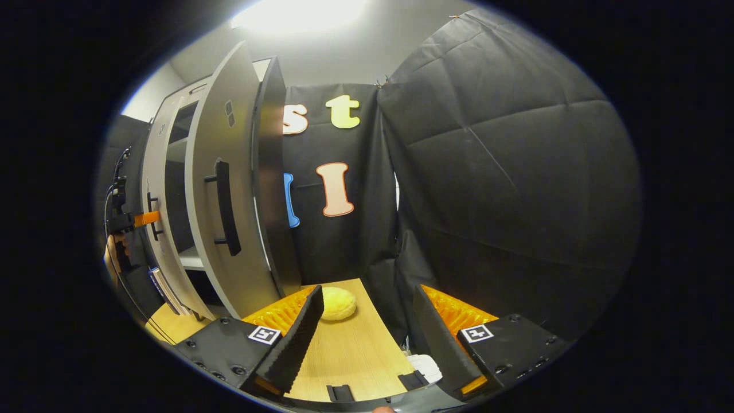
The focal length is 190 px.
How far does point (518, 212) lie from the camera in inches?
13.22

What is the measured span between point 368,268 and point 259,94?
108.0cm

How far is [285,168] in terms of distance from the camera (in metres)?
0.868

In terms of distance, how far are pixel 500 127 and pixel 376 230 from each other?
33.73 inches

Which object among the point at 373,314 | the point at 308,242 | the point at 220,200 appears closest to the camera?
the point at 220,200

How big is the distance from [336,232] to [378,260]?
0.314m

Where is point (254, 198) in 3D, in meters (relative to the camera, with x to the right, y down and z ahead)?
(-0.272, -0.033, 0.382)

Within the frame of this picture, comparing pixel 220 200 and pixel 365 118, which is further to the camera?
pixel 365 118

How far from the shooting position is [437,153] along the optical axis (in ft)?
1.902

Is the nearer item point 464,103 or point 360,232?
point 464,103

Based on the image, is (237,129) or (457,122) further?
(457,122)

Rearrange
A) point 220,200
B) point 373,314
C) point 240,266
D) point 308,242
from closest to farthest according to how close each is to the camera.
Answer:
point 220,200, point 240,266, point 373,314, point 308,242

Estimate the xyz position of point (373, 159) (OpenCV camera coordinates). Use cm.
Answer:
(3.3, -34.1, 102.6)

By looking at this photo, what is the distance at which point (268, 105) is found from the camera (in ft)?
1.287

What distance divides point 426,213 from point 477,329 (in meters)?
0.726

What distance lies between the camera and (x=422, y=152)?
65.7 centimetres

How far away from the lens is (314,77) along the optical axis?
0.876 meters

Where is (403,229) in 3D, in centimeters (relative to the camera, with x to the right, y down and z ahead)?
(20.4, 12.0, 101.6)

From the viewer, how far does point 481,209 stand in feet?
1.476

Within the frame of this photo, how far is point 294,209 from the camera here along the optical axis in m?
0.903

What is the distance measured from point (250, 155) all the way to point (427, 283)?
3.081 feet

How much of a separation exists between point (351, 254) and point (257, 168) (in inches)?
31.54

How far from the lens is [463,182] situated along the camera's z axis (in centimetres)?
49.8
